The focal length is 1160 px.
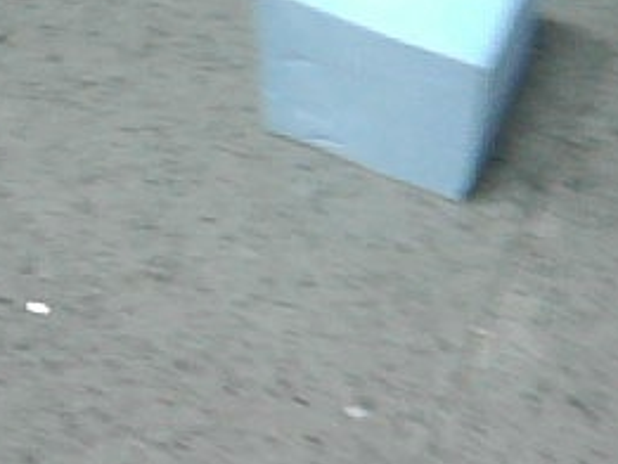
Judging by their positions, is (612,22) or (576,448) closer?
(576,448)

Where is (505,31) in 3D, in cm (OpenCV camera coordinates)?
(4.7, -4.8, 28.3)

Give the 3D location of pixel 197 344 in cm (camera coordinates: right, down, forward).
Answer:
(-2.9, 2.9, 30.4)

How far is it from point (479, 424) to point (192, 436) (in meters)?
0.07

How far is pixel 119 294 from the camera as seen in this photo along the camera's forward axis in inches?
12.24

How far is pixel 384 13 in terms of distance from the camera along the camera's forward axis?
0.931 feet

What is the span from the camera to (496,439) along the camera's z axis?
0.29m

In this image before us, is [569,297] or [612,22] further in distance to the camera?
[612,22]

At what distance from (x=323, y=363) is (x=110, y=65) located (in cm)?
11.3

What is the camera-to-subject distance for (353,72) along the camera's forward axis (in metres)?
0.30

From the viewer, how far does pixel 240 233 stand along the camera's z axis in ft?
1.05

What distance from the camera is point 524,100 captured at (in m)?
0.34

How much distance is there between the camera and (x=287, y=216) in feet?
1.06

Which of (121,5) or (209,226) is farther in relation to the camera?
(121,5)

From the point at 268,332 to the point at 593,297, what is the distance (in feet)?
0.29

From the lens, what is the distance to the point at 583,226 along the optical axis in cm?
32.1

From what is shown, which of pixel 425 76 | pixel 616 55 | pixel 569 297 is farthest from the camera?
pixel 616 55

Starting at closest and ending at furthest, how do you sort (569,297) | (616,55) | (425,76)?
(425,76), (569,297), (616,55)

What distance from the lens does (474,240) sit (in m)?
0.32

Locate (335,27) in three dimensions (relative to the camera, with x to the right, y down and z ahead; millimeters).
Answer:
(6, -49, 287)

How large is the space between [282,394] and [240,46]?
112 mm

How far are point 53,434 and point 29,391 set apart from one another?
0.044 ft

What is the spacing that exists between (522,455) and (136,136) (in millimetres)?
140
